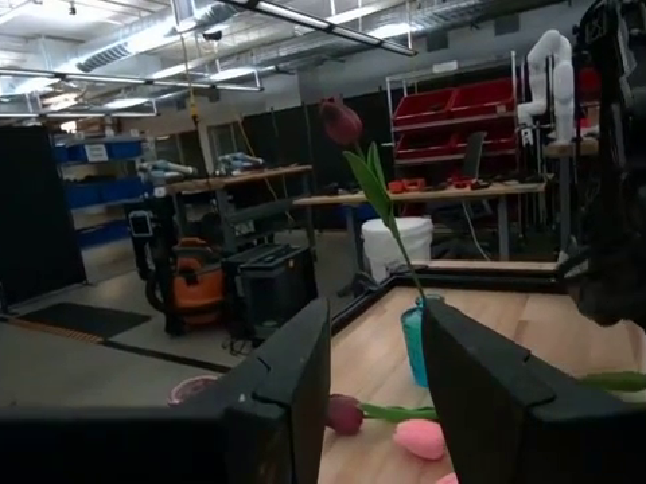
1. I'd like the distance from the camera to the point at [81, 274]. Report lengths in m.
Approx. 4.688m
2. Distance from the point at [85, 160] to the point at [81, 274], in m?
Approx. 1.449m
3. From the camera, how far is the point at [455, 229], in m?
Approx. 3.485m
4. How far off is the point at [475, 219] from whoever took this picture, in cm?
Approx. 341.8cm
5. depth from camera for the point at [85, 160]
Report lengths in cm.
Approx. 526.2cm
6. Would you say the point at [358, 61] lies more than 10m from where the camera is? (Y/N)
N
